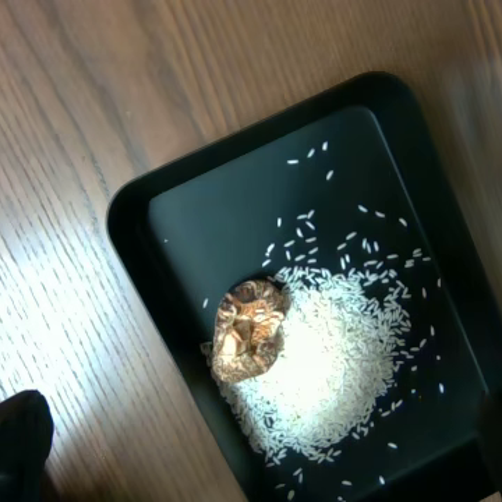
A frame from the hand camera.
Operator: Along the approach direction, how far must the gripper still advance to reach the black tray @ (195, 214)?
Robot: roughly 19.5 cm
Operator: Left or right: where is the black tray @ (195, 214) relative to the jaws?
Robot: left
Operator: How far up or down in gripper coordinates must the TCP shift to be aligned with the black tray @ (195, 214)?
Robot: down 3.2 cm
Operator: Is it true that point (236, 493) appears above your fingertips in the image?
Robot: no
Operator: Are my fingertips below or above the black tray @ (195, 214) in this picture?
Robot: below
